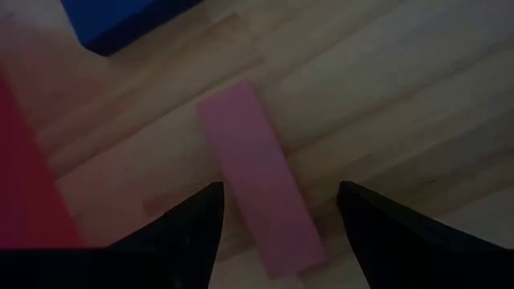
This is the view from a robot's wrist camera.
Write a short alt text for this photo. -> Gripper over a pink block on wood
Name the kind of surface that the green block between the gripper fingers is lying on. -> The block between the fingers is pink, not green, and it lies on a wood-grain surface.
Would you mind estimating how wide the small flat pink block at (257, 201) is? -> 2.4 cm
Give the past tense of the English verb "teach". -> taught
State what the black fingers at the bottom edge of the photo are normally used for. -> gripping and picking up objects
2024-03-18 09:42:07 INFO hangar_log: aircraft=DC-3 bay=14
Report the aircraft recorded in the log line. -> DC-3
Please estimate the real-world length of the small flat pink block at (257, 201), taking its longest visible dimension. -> 7.7 cm
